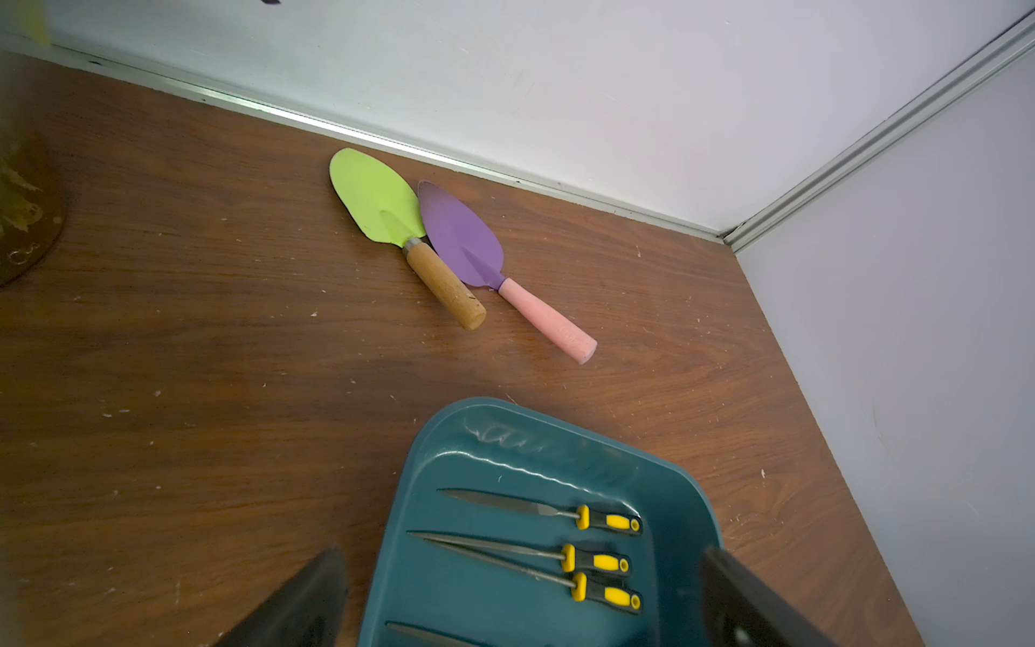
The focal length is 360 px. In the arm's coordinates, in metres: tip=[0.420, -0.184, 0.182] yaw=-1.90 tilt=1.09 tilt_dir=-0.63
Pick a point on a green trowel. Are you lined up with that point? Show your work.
Green trowel: pixel (375, 197)
Spot straight below the gripper: (382, 574)
Gap right in the image: about -0.059 m
Gap up in the image: about 0.264 m
Image right, in the arm's axes = (cos(yaw), sin(yaw)) = (cos(-1.90), sin(-1.90)) = (-0.323, -0.946)
Image up, in the arm's axes = (-sin(yaw), cos(yaw)) = (0.946, -0.323)
Move = gap right * image right + gap up * image up = -0.059 * (-0.323, -0.946) + 0.264 * (0.946, -0.323) = (0.269, -0.029) m
Target = tip + move = (0.420, -0.184) + (0.269, -0.029) = (0.689, -0.213) m
Length of the move = sqrt(0.269^2 + (-0.029)^2) = 0.271 m
Lined up (within 0.02 m)? 0.271 >= 0.02, so no
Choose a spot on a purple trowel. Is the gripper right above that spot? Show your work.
Purple trowel: pixel (459, 229)
Spot straight below the gripper: (382, 574)
Gap right in the image: about 0.018 m
Gap up in the image: about 0.265 m
Image right, in the arm's axes = (cos(yaw), sin(yaw)) = (cos(-1.90), sin(-1.90)) = (-0.323, -0.946)
Image up, in the arm's axes = (-sin(yaw), cos(yaw)) = (0.946, -0.323)
Move = gap right * image right + gap up * image up = 0.018 * (-0.323, -0.946) + 0.265 * (0.946, -0.323) = (0.245, -0.103) m
Target = tip + move = (0.420, -0.184) + (0.245, -0.103) = (0.665, -0.287) m
Length of the move = sqrt(0.245^2 + (-0.103)^2) = 0.266 m
Lined up (within 0.02 m)? 0.266 >= 0.02, so no
